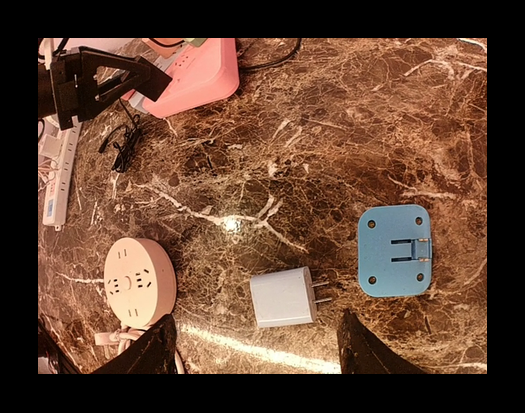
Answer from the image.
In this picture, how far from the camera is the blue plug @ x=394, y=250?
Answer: Approximately 0.146 m
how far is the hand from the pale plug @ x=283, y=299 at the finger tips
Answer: Approximately 0.072 m
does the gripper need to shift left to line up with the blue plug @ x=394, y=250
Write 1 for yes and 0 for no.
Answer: 0
